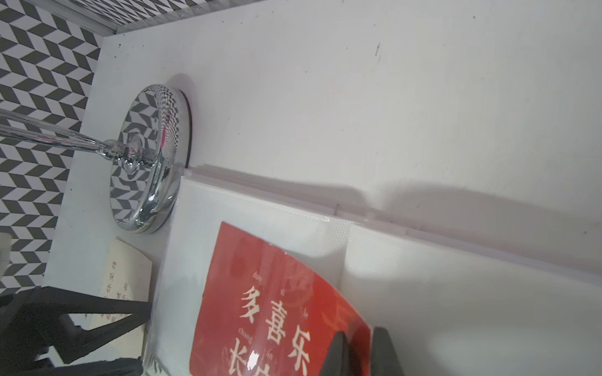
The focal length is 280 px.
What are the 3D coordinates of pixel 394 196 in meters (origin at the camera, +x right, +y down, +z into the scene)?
(0.045, 0.004, 0.127)

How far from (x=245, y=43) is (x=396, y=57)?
158 millimetres

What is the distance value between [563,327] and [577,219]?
33 mm

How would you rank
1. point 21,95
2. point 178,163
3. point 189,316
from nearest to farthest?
point 189,316, point 178,163, point 21,95

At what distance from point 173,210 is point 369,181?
209 mm

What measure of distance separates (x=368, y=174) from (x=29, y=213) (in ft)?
2.478

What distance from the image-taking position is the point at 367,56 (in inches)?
6.13

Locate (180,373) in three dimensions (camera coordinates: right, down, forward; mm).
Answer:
(-82, 121, 207)

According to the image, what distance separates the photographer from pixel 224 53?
27.3 cm

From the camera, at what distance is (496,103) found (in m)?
0.107

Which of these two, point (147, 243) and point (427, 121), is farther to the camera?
point (147, 243)

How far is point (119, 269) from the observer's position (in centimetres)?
35.1

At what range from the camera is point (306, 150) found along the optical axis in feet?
0.560

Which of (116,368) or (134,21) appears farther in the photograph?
(134,21)

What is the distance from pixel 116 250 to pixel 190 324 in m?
0.217

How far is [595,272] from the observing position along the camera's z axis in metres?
0.079

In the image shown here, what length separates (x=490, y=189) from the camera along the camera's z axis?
102 millimetres

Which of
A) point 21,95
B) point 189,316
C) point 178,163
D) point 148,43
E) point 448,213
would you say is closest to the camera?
point 448,213

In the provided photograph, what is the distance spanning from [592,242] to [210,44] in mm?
326

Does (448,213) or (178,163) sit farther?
(178,163)

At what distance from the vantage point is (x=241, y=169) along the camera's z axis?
0.691ft

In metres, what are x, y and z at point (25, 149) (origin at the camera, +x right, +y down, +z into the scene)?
(-0.529, -0.071, 0.602)

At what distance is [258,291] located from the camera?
162 mm
